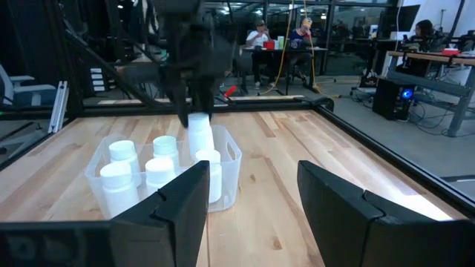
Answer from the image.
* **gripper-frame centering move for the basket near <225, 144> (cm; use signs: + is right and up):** (-3, -11)
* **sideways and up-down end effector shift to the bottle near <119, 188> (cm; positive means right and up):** (-15, -10)
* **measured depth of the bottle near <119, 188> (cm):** 28
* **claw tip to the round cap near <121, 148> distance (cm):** 24
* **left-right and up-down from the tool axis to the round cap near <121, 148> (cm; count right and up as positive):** (-15, -6)
